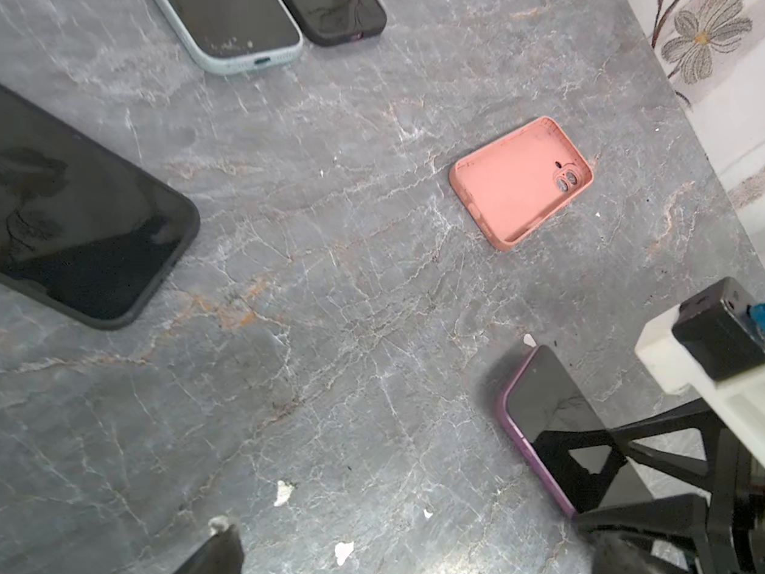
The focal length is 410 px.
Q1. Which half of the picture (right or left) would you mask so that the bare purple-edged phone disappears?
Options: right | left
A1. right

Q2. Which side of centre would the bare purple-edged phone appear on in a copy of this photo wrongly mirrored left-to-right twice, right or left?
Options: right | left
A2. right

